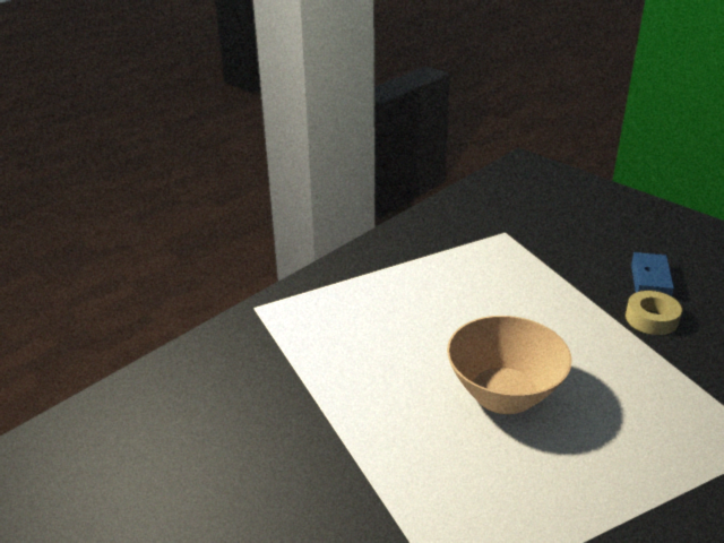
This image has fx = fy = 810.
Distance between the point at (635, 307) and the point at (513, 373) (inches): 7
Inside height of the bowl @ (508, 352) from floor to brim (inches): 2
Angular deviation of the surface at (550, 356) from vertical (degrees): 28
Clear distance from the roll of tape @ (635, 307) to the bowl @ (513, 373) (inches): 5
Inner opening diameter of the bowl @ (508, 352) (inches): 5
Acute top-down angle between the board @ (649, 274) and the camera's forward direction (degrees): 11
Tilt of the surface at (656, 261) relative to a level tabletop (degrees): 1
